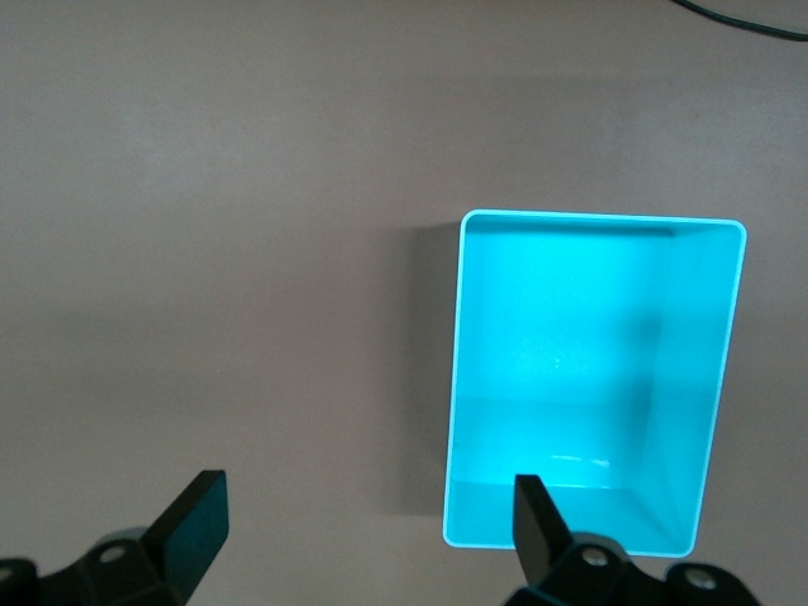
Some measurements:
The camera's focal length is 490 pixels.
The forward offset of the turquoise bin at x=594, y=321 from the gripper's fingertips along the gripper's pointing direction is 0.36 m.
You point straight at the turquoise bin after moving 0.21 m to the right and 0.00 m up.
